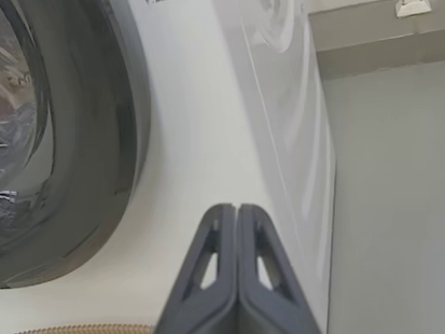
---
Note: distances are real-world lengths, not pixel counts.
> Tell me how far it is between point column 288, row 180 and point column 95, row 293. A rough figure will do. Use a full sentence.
Point column 95, row 293 lies at a distance from point column 288, row 180 of about 23cm.
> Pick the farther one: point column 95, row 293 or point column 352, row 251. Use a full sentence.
Between point column 95, row 293 and point column 352, row 251, the one lying at greater depth is point column 352, row 251.
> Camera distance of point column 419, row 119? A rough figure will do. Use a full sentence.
The scene depth at point column 419, row 119 is 96cm.
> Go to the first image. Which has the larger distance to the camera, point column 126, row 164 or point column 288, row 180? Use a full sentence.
Between point column 126, row 164 and point column 288, row 180, the one lying at greater depth is point column 288, row 180.
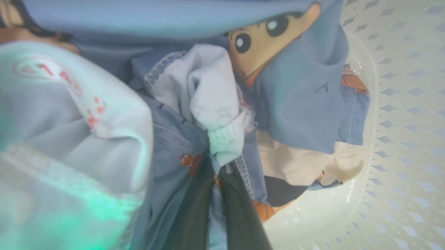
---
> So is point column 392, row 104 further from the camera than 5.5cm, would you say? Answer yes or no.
Yes.
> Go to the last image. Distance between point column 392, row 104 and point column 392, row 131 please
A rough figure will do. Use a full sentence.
As the crow flies, point column 392, row 104 to point column 392, row 131 is 2cm.
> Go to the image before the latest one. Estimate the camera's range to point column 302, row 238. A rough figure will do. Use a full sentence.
Relative to the camera, point column 302, row 238 sits at a depth of 52cm.
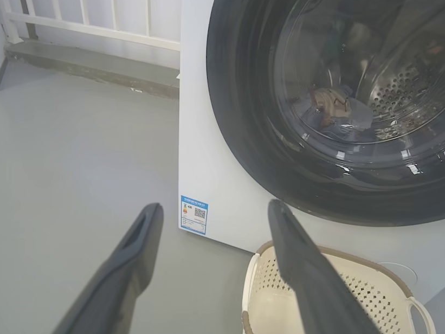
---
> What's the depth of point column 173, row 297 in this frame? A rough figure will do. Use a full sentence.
The scene depth at point column 173, row 297 is 54cm.
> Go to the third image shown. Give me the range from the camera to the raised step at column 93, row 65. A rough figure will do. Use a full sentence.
The camera is separated from the raised step at column 93, row 65 by 125cm.
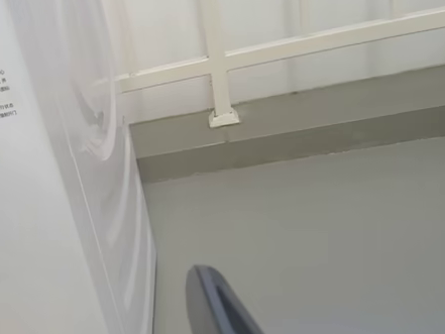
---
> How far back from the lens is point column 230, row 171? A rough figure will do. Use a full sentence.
The camera sees point column 230, row 171 at a depth of 123cm.
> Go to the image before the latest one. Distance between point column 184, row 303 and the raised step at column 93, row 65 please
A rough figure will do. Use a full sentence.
The straight-line distance between point column 184, row 303 and the raised step at column 93, row 65 is 118cm.
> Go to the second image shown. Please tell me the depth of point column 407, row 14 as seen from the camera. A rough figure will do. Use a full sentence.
Point column 407, row 14 has a depth from the camera of 8cm.
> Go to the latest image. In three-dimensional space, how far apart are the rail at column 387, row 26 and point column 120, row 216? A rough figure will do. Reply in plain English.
Straight-line distance, the rail at column 387, row 26 to point column 120, row 216: 83cm.
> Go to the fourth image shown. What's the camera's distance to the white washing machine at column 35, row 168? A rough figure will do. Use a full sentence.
From where the picture was taken, the white washing machine at column 35, row 168 is about 39cm away.
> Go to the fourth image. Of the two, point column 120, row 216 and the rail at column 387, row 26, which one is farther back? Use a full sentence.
Given point column 120, row 216 and the rail at column 387, row 26, the farther one from the lens is the rail at column 387, row 26.
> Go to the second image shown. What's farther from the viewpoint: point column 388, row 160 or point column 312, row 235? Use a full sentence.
Of point column 388, row 160 and point column 312, row 235, the camera is farther from point column 312, row 235.
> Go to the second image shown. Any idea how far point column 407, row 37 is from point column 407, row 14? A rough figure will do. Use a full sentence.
Measured point to point, point column 407, row 37 and point column 407, row 14 are 1cm apart.
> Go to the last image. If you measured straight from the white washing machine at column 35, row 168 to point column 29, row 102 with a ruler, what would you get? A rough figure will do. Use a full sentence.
A string stretched from the white washing machine at column 35, row 168 to point column 29, row 102 would measure 6cm.
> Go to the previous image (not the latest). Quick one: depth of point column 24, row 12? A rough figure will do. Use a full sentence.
Point column 24, row 12 sits 119cm from the camera.
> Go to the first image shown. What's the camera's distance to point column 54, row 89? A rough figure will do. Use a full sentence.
Seen from the camera, point column 54, row 89 lies at a depth of 37cm.
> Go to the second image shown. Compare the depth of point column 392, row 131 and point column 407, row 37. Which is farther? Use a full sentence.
Measured from the camera, the farther of point column 392, row 131 and point column 407, row 37 is point column 392, row 131.
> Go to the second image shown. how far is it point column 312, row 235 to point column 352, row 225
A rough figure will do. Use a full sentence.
A straight line from point column 312, row 235 to point column 352, row 225 would be 4cm long.
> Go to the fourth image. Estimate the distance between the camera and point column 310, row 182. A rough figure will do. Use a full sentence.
Looking through the camera, point column 310, row 182 is about 114cm away.
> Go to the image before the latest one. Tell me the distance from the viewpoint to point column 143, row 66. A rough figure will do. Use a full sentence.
In camera coordinates, point column 143, row 66 has a depth of 129cm.
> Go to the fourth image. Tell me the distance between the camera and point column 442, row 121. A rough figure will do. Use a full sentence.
Relative to the camera, point column 442, row 121 sits at a depth of 124cm.
